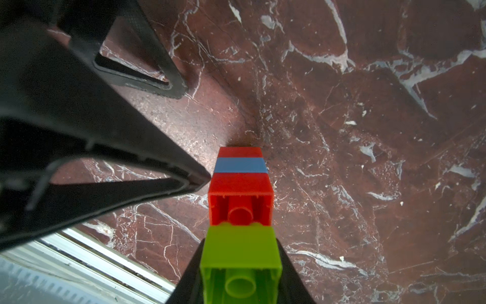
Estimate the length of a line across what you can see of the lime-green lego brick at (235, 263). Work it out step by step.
Physical size ≈ 3.2 cm
Opposite edges: (200, 263), (281, 263)
Apparent size = 281 − 200 = 81 px
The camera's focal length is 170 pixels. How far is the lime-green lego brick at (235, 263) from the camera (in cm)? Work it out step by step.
Distance from the camera = focal length × physical size / apparent size = 170 × 3.2 / 81 = 6.7 cm
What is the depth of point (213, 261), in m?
0.067
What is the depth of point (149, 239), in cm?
22.3
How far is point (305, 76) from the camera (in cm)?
15.7
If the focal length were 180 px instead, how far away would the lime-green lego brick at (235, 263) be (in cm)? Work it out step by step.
Distance from the camera = focal length × physical size / apparent size = 180 × 3.2 / 81 = 7.1 cm
